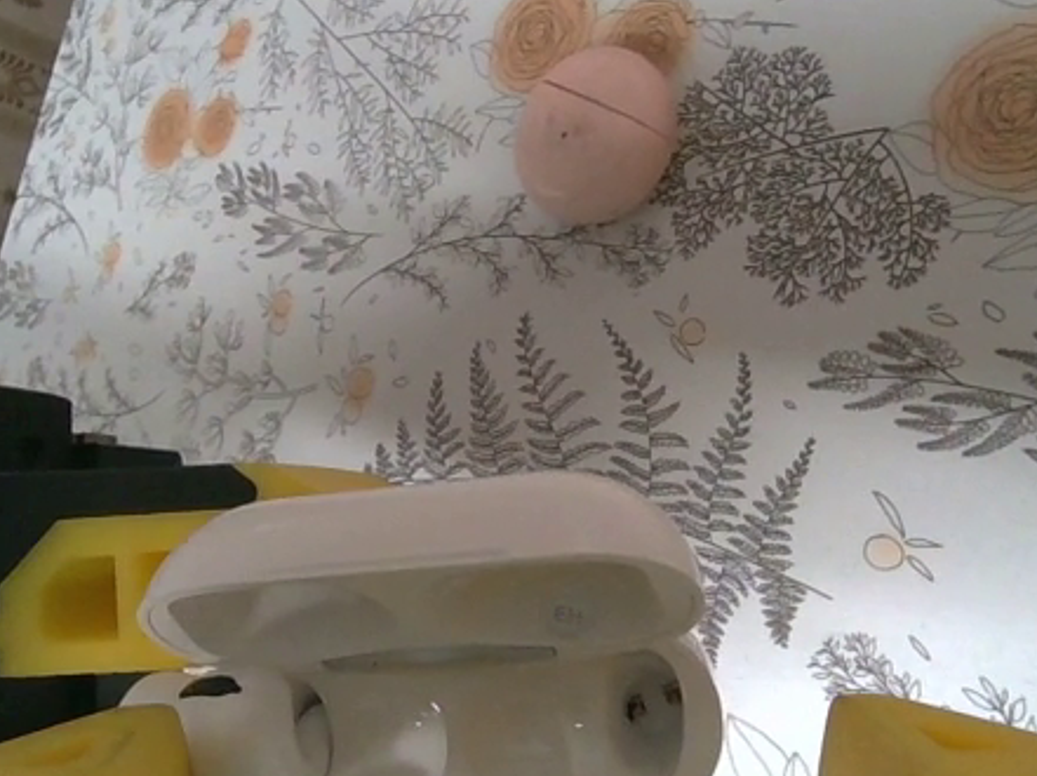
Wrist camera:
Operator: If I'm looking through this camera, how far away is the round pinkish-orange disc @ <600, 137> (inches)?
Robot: about 9.7 in
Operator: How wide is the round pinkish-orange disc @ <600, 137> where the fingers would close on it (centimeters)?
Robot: about 4.6 cm
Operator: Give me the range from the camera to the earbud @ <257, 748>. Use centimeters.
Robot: about 9.8 cm
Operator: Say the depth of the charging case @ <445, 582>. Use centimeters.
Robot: about 9.0 cm
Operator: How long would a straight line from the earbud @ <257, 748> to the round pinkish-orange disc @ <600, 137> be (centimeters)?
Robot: about 19.1 cm
